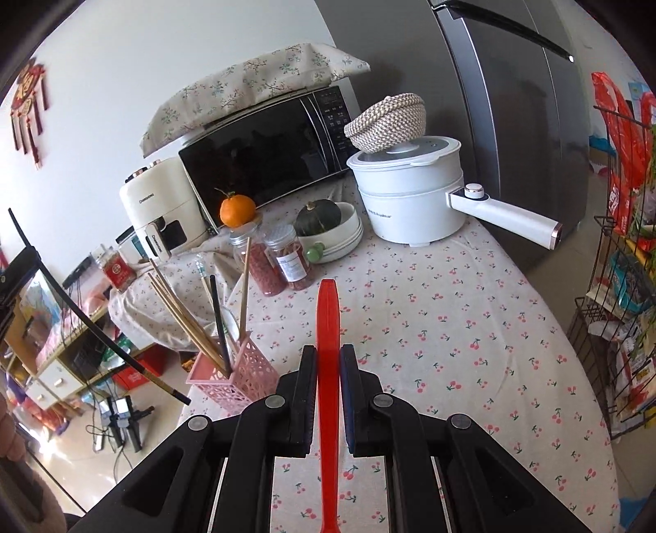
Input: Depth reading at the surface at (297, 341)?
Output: approximately 396 mm
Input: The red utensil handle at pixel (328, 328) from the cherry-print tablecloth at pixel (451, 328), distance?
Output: approximately 273 mm
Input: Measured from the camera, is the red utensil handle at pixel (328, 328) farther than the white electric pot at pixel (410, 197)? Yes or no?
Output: no
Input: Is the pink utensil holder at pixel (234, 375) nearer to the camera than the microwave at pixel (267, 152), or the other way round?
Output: the pink utensil holder
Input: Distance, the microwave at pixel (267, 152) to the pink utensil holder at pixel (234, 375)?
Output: approximately 539 mm
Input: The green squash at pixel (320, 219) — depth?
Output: approximately 501 mm
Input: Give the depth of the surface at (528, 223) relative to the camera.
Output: approximately 268 mm
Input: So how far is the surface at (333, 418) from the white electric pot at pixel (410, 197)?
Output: approximately 390 mm
